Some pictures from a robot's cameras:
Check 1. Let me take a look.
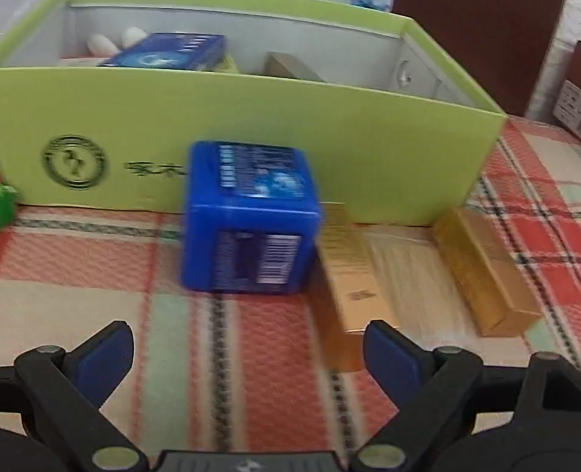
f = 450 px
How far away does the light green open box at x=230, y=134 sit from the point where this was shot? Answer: 21.3 cm
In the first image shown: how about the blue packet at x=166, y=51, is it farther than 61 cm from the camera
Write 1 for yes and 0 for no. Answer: 0
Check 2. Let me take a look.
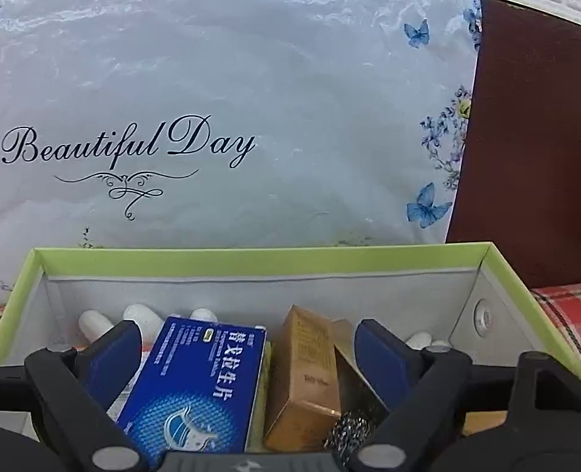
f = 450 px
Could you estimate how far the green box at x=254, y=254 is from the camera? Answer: 24.6 cm
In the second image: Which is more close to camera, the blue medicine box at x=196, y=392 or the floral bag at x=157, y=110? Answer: the blue medicine box
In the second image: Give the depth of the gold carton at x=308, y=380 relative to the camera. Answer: 19.6 cm
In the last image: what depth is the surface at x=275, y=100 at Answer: 27.4 cm
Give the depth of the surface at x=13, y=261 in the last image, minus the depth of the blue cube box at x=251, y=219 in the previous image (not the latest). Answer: 12.0 cm
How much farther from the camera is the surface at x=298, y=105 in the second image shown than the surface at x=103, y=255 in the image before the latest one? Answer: 6.4 cm
